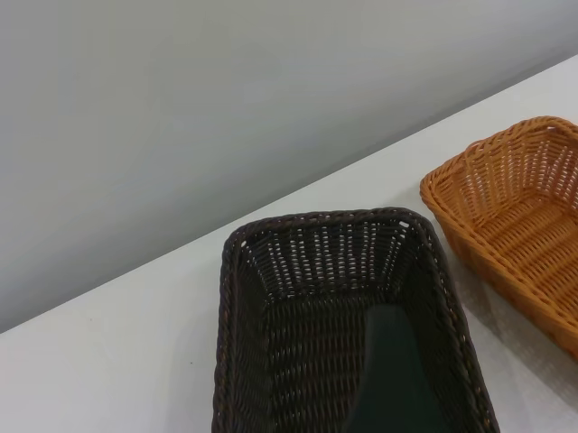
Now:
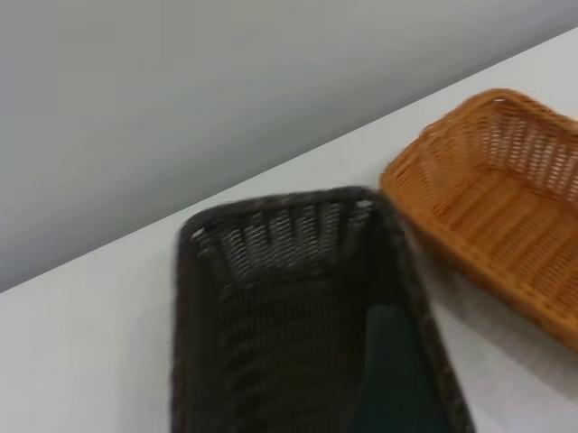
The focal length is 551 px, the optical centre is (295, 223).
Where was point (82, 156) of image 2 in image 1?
[97, 192]
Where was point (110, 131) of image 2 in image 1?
[124, 167]
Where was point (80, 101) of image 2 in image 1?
[96, 140]
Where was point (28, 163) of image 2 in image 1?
[45, 200]
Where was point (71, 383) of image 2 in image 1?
[87, 416]
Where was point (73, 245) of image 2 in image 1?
[87, 277]
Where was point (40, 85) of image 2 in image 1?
[57, 126]
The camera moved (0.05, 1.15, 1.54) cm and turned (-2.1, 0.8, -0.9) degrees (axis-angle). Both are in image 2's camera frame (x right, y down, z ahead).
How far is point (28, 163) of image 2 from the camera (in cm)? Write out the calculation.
Same point in image 1: (45, 200)
Lens distortion: small
Without the rotation = (45, 200) rotated by (2.1, -0.8, 0.9) degrees = (36, 175)
Disparity in y = 175 - 163 = 12 px
Pixels from centre = 175 - 223 = -48 px
Depth = (focal length × move down - pixels from centre × move ahead) / disparity = (551 × 1.15 - (-48) × 1.54) / 12 = (633.65 - (-73.92)) / 12 = 707.57 / 12 = 59.0 cm
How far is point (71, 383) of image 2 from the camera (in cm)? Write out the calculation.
Same point in image 1: (87, 416)
Lens distortion: small
Without the rotation = (87, 416) rotated by (2.1, -0.8, 0.9) degrees = (78, 391)
Disparity in y = 391 - 383 = 8 px, too small to triangulate
Estimated depth ≈ 53.5 cm
